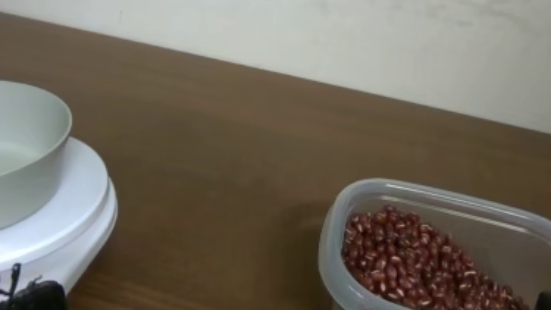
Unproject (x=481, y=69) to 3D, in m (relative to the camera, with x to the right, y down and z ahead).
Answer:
(0.258, -0.107, 0.579)

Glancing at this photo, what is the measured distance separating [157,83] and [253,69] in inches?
5.30

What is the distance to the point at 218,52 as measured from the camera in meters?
0.652

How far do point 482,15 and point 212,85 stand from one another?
0.335m

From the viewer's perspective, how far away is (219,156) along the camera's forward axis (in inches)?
17.55

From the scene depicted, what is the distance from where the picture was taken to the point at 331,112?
1.856 feet

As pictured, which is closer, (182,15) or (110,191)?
(110,191)

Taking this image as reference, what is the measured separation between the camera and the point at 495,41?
0.557 meters

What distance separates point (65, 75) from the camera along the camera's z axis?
0.556m

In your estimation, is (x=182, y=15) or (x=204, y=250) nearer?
(x=204, y=250)

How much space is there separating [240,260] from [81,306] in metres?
0.103

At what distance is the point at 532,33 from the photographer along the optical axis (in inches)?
21.28

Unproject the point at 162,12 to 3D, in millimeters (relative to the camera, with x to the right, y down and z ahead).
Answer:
(-151, -191, 641)

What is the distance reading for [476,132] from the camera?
0.569 meters

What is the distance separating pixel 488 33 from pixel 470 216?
33.5 centimetres

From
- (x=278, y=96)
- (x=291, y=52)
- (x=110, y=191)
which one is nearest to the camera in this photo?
(x=110, y=191)

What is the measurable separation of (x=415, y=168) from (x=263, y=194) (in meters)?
0.170

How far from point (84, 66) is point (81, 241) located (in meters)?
0.341

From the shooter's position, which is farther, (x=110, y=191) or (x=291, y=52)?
(x=291, y=52)

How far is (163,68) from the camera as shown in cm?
60.7

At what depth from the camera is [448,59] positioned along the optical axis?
58.3 centimetres

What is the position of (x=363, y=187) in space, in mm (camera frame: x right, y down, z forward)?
(57, 20, 305)

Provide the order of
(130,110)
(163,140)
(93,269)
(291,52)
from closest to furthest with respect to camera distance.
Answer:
1. (93,269)
2. (163,140)
3. (130,110)
4. (291,52)
